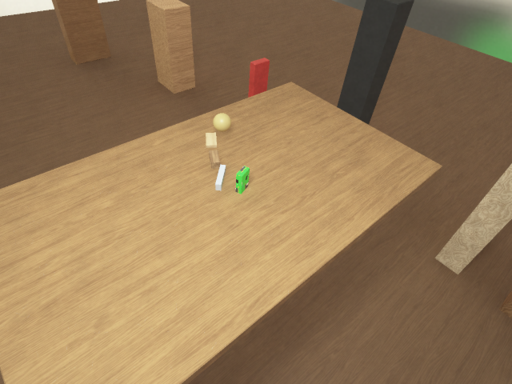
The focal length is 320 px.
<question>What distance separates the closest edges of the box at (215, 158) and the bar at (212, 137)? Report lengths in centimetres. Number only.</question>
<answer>4.0</answer>
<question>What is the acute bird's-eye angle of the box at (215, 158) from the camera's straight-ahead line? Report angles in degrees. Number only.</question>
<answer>17</answer>
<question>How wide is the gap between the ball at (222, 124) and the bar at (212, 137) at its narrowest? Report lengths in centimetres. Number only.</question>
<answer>1.0</answer>
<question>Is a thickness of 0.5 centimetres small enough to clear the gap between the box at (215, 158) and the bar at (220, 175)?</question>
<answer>Yes.</answer>
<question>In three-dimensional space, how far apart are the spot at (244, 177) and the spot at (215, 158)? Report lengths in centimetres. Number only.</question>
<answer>13.2</answer>
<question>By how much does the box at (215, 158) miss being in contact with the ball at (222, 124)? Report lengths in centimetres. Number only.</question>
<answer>10.4</answer>
